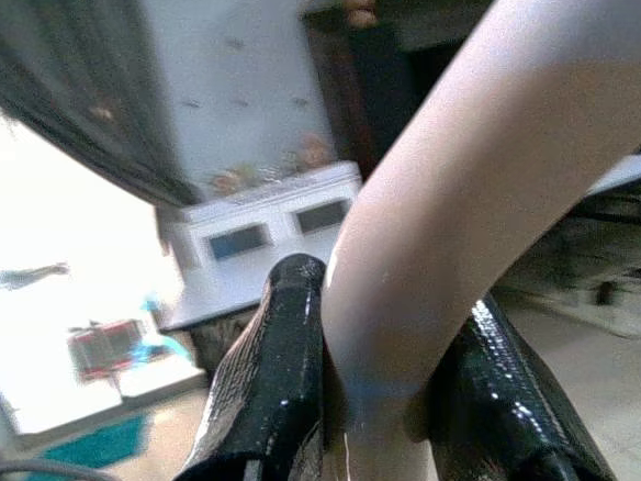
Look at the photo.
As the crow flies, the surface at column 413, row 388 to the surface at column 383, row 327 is 0.012 m.
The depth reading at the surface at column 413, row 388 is 0.065 m.
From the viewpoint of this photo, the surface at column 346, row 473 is 0.077 m away.
